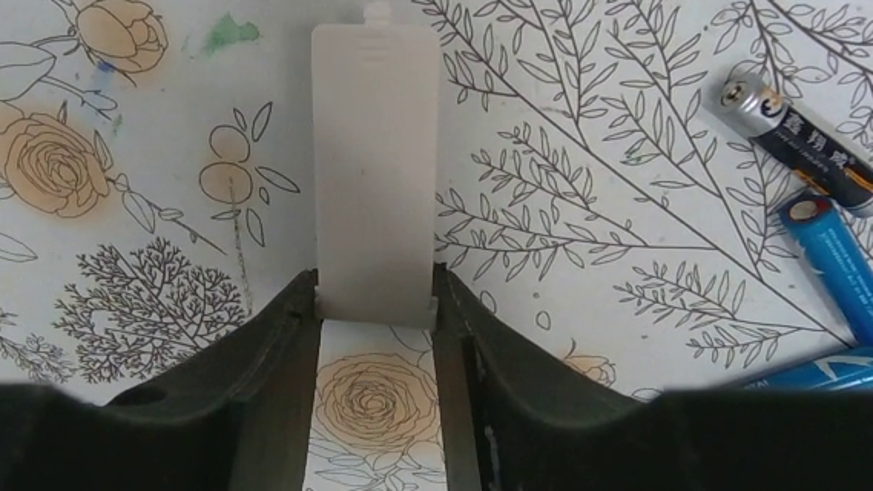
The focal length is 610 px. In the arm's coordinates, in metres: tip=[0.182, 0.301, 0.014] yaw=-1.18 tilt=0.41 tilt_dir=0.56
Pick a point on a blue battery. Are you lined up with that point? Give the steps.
Blue battery: pixel (809, 215)
Going straight down, the gripper lands at: (377, 283)
Error right in the picture ≈ 0.093 m
Error up in the picture ≈ 0.024 m
Picture right, in the arm's axes = (cos(yaw), sin(yaw)) = (cos(-1.18), sin(-1.18)) = (0.381, -0.925)
Picture up, in the arm's axes = (-sin(yaw), cos(yaw)) = (0.925, 0.381)
Move = error right · picture right + error up · picture up = 0.093 · (0.381, -0.925) + 0.024 · (0.925, 0.381) = (0.058, -0.077) m
Goal = tip + move = (0.182, 0.301) + (0.058, -0.077) = (0.240, 0.224) m
Length of the move = √(0.058² + (-0.077)²) = 0.096 m
Lined up (within 0.02 m)? 0.096 ≥ 0.02, so no
